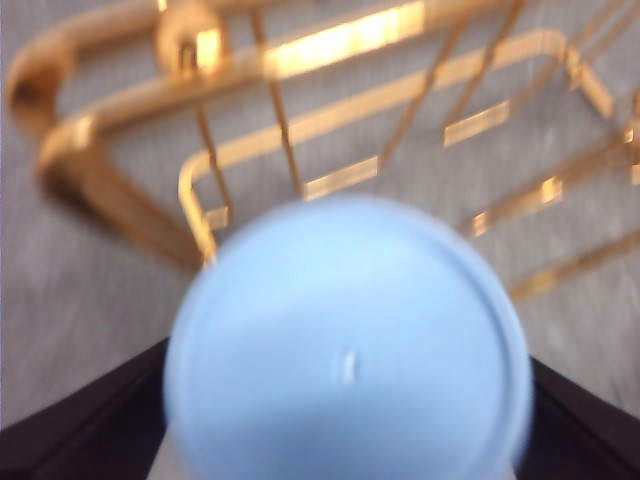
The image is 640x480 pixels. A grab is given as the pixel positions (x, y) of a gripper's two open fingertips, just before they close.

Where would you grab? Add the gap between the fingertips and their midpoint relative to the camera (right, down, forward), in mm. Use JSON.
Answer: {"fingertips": [[18, 181], [180, 176]], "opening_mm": 34, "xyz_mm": [-50, -13, 99]}

